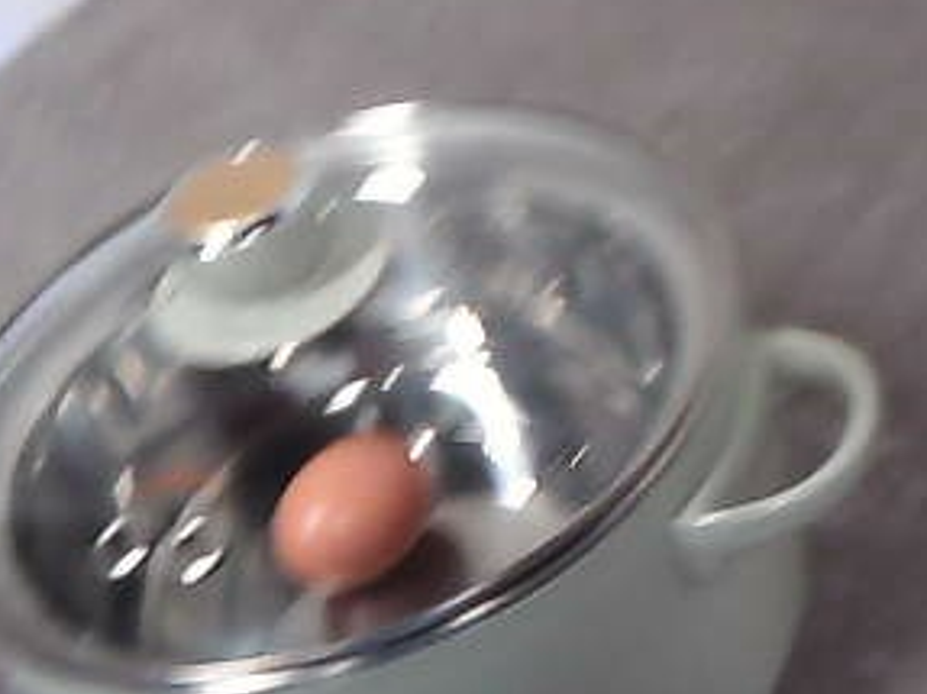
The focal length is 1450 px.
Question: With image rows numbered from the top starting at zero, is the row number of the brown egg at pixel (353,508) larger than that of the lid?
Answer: yes

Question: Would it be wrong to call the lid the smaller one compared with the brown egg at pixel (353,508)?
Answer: yes

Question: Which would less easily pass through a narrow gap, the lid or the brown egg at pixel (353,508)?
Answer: the lid

